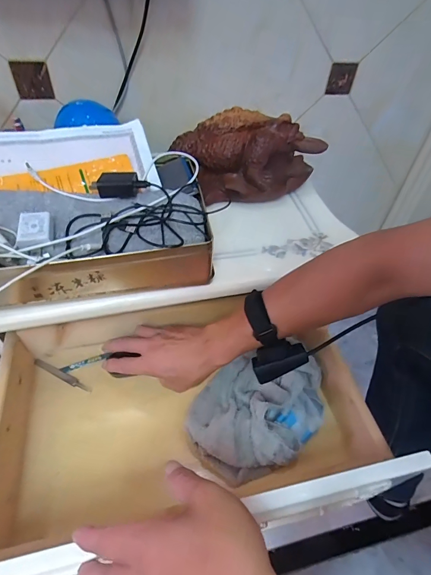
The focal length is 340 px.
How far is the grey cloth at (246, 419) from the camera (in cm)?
47.8
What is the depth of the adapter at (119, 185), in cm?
45.3
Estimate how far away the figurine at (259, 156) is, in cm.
57.3
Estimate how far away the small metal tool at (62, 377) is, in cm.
53.4
